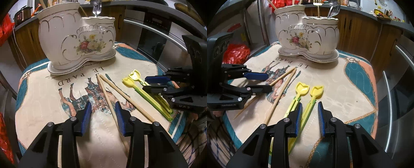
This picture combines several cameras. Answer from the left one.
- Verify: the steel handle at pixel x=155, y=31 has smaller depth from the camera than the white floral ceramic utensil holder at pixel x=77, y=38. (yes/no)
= no
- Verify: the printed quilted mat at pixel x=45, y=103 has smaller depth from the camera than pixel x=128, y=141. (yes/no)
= no
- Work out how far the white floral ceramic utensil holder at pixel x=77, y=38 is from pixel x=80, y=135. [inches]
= 5.6
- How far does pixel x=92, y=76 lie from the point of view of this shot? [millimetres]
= 172
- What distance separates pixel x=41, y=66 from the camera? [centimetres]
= 18.3
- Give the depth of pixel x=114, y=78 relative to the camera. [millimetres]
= 172
